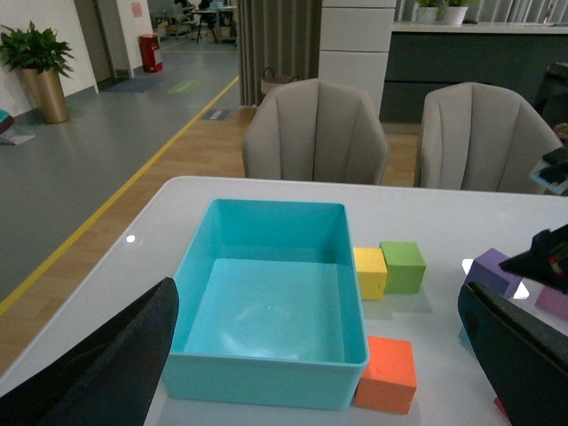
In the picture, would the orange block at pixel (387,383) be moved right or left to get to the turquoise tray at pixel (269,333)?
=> left
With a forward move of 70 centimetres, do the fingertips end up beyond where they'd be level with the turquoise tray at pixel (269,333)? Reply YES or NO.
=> YES
